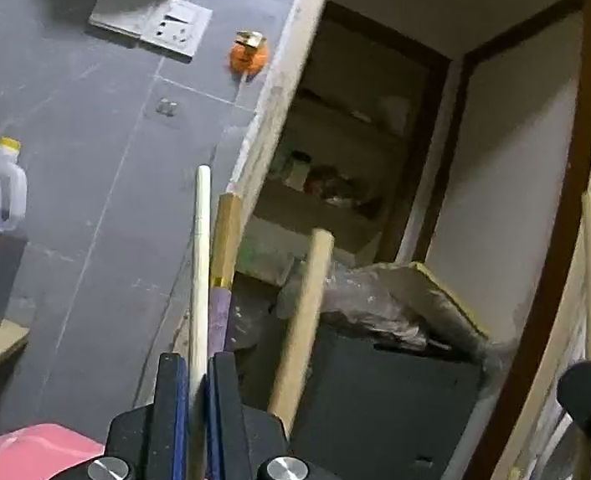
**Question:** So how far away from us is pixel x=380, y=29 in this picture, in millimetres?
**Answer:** Roughly 2157 mm

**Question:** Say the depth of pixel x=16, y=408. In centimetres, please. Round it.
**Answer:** Roughly 67 cm

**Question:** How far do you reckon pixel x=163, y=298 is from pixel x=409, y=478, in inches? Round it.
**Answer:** Roughly 36 in

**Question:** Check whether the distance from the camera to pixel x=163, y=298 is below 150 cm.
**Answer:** Yes

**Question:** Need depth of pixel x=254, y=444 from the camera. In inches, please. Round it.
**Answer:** Roughly 4 in

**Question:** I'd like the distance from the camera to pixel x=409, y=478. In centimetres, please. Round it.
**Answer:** Roughly 125 cm

